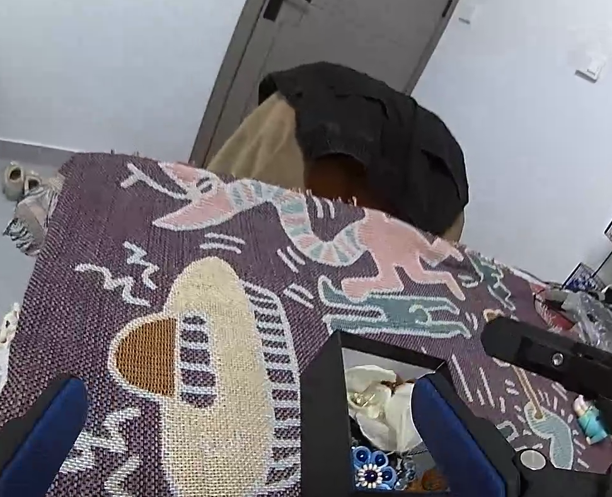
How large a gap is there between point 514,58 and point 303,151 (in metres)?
1.153

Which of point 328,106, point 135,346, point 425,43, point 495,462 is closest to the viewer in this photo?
point 495,462

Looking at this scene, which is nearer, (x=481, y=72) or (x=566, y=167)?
(x=566, y=167)

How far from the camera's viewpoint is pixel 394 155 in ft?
2.466

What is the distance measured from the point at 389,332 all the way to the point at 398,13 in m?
1.623

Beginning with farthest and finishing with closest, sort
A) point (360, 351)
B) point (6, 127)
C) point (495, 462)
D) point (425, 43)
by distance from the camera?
point (425, 43), point (6, 127), point (360, 351), point (495, 462)

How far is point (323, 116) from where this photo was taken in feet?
2.088

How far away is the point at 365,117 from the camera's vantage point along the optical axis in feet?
2.243

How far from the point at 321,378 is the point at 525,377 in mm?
355

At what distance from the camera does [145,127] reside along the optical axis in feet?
5.049

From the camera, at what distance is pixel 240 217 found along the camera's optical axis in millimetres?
421

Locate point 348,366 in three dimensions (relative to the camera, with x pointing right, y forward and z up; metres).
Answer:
(0.033, 0.279, -0.087)

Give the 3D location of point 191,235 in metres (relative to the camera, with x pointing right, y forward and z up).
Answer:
(-0.109, 0.362, 0.013)

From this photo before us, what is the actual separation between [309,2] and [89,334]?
1.577 m

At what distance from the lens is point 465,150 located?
1425mm

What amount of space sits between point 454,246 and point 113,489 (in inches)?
22.72

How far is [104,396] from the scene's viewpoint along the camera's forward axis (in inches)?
7.83

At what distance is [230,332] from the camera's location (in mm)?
290

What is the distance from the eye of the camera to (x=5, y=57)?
1.090 meters

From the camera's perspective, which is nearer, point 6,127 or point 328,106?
point 328,106

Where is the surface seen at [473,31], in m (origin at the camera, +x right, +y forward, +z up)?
(0.769, 1.406, 0.944)

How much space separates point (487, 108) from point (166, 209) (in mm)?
1389

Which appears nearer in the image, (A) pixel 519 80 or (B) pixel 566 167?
(B) pixel 566 167
